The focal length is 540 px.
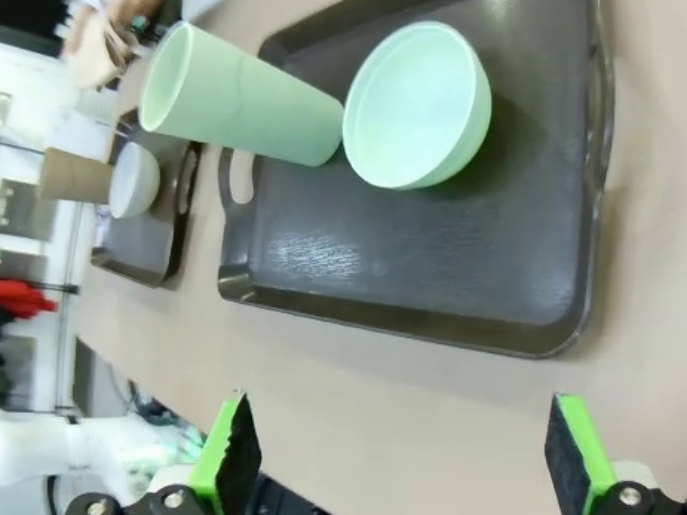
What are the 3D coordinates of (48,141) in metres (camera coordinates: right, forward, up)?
(-2.390, 3.848, 0.911)

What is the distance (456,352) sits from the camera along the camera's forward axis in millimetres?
353

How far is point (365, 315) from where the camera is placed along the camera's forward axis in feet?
1.303

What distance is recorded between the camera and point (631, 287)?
0.885 feet

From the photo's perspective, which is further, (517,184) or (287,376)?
(287,376)

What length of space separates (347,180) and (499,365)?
20.7cm

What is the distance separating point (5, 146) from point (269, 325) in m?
4.193

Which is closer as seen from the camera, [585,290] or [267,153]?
[585,290]

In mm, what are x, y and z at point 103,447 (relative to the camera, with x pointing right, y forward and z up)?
(-453, 901, -351)

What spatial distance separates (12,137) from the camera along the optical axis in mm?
3680

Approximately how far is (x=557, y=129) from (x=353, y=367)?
0.237 metres

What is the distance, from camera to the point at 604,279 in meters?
0.282

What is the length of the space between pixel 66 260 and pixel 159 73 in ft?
13.934

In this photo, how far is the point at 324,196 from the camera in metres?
0.474

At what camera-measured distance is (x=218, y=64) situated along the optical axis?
1.203 feet

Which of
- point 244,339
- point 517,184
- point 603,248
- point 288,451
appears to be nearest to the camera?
point 603,248

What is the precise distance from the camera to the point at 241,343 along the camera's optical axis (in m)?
0.554

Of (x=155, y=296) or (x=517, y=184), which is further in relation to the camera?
(x=155, y=296)

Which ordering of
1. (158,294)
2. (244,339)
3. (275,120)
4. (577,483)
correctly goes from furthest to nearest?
(158,294), (244,339), (275,120), (577,483)

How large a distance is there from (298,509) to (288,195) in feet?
1.350

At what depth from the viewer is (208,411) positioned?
589 millimetres

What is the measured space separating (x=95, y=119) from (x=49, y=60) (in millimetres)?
661

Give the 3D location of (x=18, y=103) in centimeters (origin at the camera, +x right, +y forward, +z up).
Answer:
(-262.4, 367.3, 120.8)
